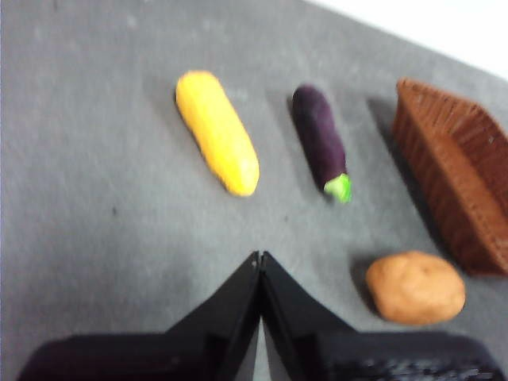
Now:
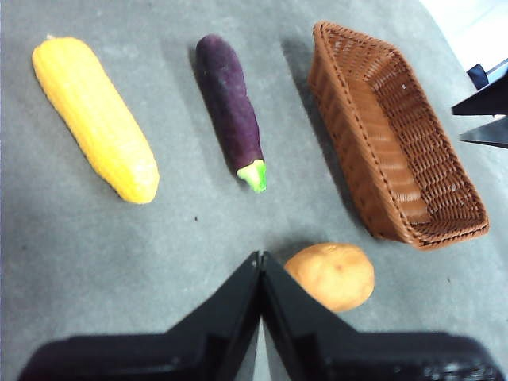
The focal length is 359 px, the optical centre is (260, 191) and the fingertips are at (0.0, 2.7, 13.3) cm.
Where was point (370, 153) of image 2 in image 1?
[456, 183]
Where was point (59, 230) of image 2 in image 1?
[180, 205]
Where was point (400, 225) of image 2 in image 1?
[493, 250]
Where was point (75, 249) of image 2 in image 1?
[189, 220]
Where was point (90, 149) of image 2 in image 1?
[210, 149]
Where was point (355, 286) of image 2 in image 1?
[443, 291]
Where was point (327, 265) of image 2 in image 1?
[412, 265]
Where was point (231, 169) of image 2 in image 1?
[318, 186]
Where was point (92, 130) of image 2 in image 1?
[213, 134]
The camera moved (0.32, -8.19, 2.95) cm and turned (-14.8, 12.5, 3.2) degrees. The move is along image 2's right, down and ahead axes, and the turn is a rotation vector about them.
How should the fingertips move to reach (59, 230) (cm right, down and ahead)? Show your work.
In image 1: (180, 205)
Lens distortion: small
Without the rotation = (180, 205) rotated by (14.8, -12.5, -3.2) degrees = (87, 115)
Disparity in y = 115 − 230 = -115 px
Pixels from centre = 115 − 191 = -76 px
Depth = (focal length × move down − pixels from centre × move ahead) / disparity = (359 × (-8.19) − (-76) × 2.95) / (-115) = (-2940.21 − (-224.2)) / (-115) = -2716.01 / (-115) = 23.6 cm
Right of the camera ≈ -13.0 cm
Down from the camera ≈ 2.6 cm
Offset = (right, down, depth) − fingertips = (-13.0, 2.6, 23.6) − (0.0, 2.7, 13.3) = (-13.0, -0.1, 10.3) cm
Is that point where the fingertips would close? no
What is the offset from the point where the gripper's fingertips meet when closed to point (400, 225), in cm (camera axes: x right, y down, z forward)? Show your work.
In image 1: (493, 250)
Lens distortion: small
Without the rotation = (493, 250) rotated by (14.8, -12.5, -3.2) degrees = (393, 145)
Disparity in y = 145 − 225 = -80 px
Pixels from centre = 145 − 191 = -46 px
Depth = (focal length × move down − pixels from centre × move ahead) / disparity = (359 × (-8.19) − (-46) × 2.95) / (-80) = (-2940.21 − (-135.7)) / (-80) = -2804.51 / (-80) = 35.1 cm
Right of the camera = (x − centre x) × depth / focal length = (400 − 260) × 35.1 / 359 = 13.7 cm
Down from the camera = (y − centre y) × depth / focal length = (225 − 191) × 35.1 / 359 = 3.3 cm
Offset = (right, down, depth) − fingertips = (13.7, 3.3, 35.1) − (0.0, 2.7, 13.3) = (13.7, 0.6, 21.8) cm
Is that point where the fingertips would close? no
